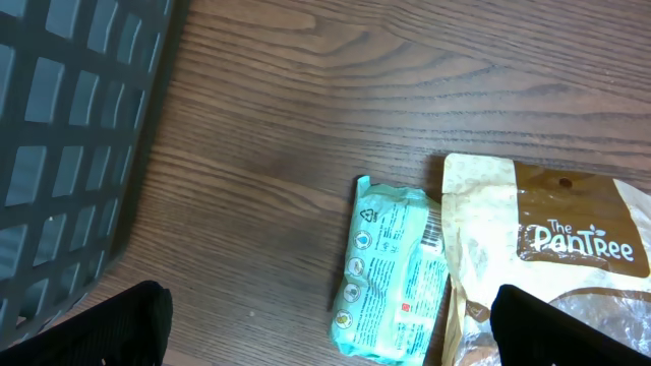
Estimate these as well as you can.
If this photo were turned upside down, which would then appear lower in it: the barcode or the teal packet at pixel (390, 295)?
the barcode
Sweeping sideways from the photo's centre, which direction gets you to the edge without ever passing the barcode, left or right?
left
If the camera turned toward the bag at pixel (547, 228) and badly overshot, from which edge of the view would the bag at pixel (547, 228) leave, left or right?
left
